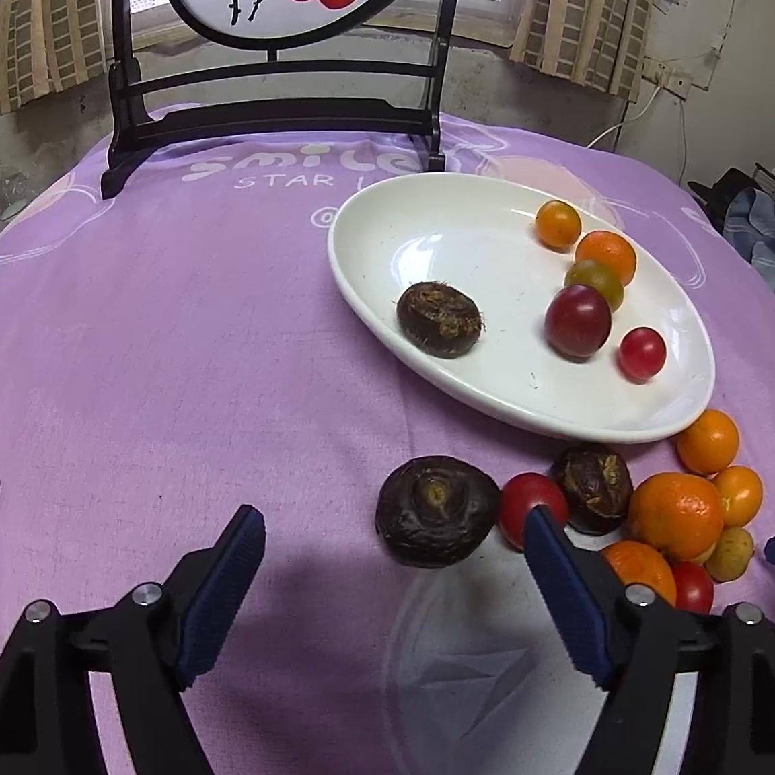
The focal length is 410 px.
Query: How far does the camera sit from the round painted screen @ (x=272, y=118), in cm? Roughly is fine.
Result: 35 centimeters or so.
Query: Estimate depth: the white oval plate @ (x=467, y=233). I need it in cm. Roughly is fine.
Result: Around 29 centimeters.
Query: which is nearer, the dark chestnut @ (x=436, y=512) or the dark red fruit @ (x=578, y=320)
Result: The dark chestnut sits closer.
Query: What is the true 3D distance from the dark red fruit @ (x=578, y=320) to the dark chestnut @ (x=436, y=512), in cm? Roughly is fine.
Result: Best guess: 13 centimeters.
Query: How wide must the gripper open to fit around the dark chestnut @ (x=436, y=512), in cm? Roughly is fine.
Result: About 4 centimeters.
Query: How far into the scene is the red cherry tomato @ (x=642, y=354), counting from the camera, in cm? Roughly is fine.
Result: Its depth is about 20 centimeters.
